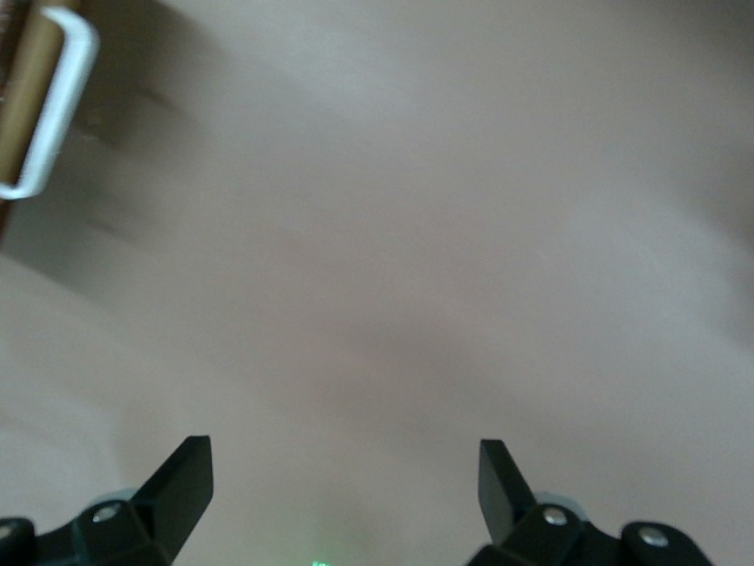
the 3d offset from hand to the handle @ (79, 35) in hand frame
The fingertips need to go 9.5in to the left, 9.6in up and 9.9in forward.
